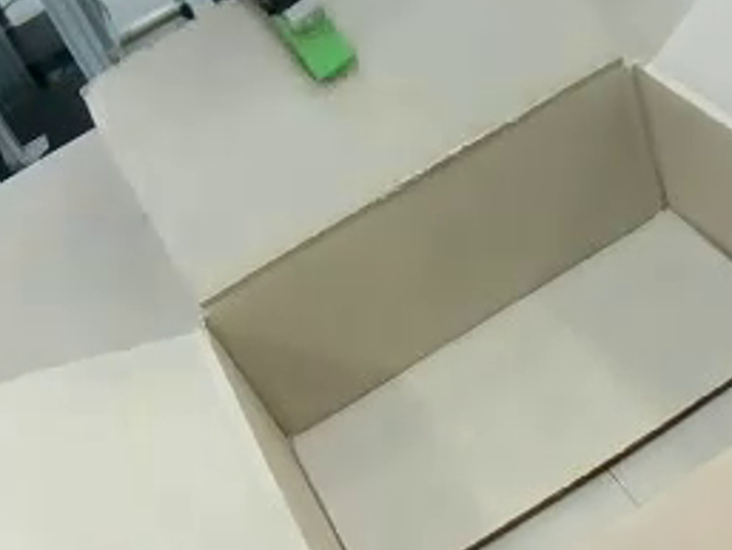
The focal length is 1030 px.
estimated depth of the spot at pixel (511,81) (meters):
0.48
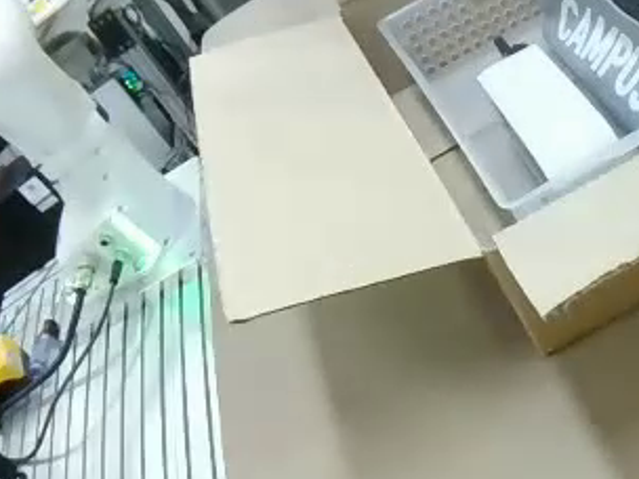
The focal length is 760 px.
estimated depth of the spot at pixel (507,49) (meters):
0.63
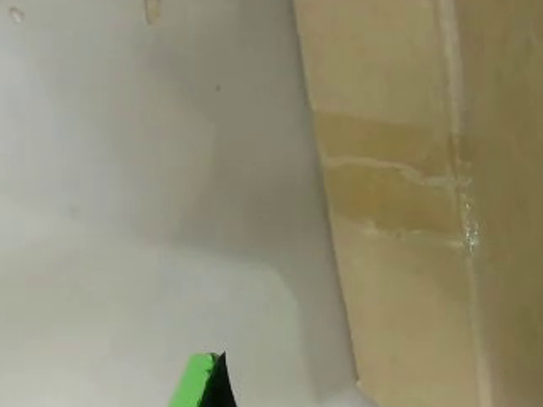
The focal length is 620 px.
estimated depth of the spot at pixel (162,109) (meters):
0.24
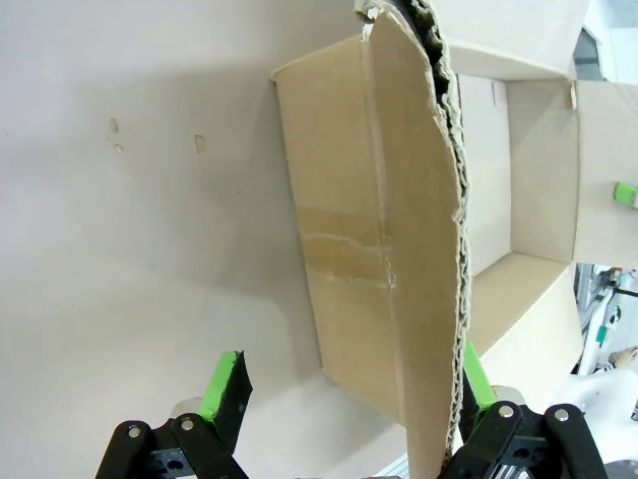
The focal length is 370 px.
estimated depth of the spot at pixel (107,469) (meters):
0.07
